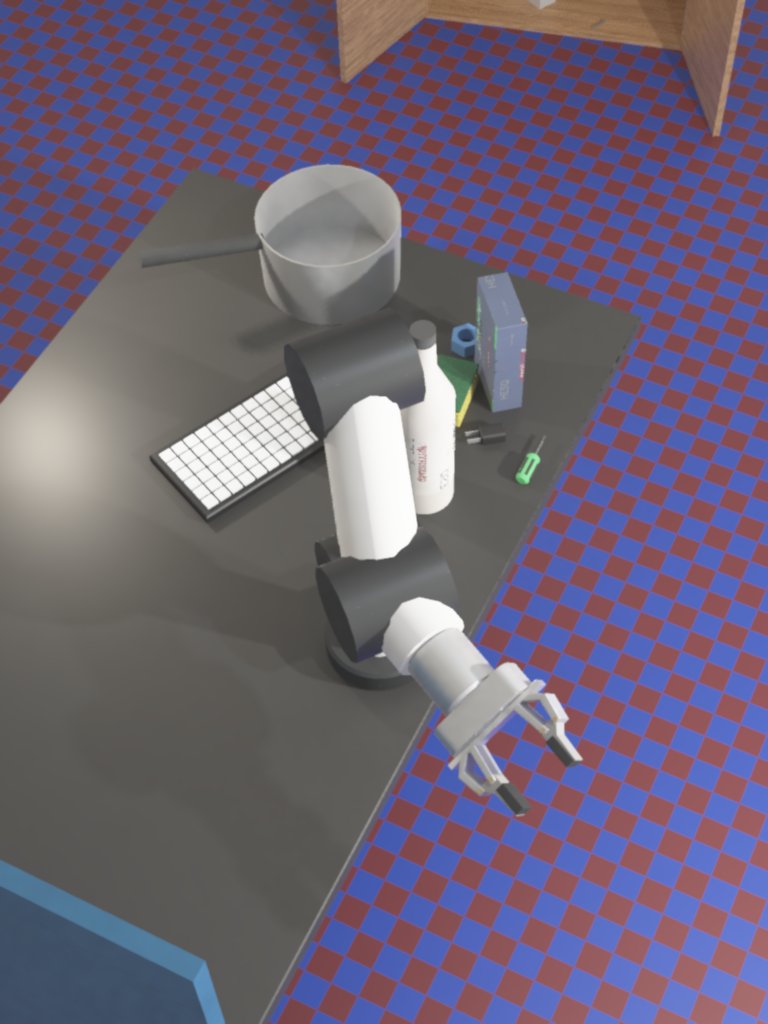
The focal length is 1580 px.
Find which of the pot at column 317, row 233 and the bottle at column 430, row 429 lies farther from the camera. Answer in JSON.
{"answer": "pot"}
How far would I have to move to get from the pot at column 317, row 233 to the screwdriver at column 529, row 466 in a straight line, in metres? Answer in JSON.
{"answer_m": 0.52}
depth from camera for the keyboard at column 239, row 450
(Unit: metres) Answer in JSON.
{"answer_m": 2.05}
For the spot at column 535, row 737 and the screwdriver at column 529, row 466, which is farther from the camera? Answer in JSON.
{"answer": "spot at column 535, row 737"}
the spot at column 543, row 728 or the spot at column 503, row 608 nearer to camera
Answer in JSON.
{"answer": "spot at column 543, row 728"}
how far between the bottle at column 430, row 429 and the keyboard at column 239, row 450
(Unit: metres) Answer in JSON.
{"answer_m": 0.30}
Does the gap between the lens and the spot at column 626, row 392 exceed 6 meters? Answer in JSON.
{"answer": false}
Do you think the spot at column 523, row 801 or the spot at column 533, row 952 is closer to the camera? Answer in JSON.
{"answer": "spot at column 523, row 801"}
